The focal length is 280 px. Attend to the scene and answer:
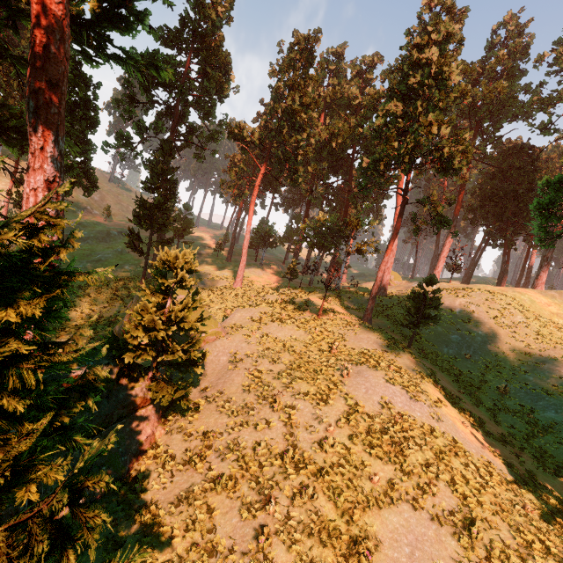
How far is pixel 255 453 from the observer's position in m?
11.4

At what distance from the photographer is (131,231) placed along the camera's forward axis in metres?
29.6

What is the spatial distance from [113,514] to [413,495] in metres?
10.7

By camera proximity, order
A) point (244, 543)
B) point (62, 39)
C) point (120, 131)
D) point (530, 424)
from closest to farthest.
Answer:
point (244, 543), point (62, 39), point (530, 424), point (120, 131)

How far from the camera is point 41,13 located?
32.7 ft

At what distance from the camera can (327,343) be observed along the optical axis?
1920 cm

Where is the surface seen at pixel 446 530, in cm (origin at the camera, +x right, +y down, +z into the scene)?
(558, 841, 953)

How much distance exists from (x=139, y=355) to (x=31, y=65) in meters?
11.5

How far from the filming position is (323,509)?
31.3ft

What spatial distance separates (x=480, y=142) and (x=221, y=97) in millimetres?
36666

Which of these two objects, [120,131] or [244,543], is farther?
[120,131]

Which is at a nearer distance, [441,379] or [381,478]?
[381,478]

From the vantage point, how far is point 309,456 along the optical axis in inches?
442

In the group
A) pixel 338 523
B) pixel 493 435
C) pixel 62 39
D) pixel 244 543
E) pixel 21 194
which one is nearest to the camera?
pixel 244 543

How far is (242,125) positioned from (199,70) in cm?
861

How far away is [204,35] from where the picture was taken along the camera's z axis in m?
32.1

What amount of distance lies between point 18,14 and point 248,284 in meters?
27.3

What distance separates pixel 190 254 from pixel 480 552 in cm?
1512

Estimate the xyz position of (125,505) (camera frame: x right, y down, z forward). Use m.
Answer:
(-5.56, 7.97, 10.02)

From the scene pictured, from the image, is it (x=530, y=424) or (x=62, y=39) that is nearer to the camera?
(x=62, y=39)

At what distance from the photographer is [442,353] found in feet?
80.4

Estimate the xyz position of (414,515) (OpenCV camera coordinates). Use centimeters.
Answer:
(463, 814, 977)

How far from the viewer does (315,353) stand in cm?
1789
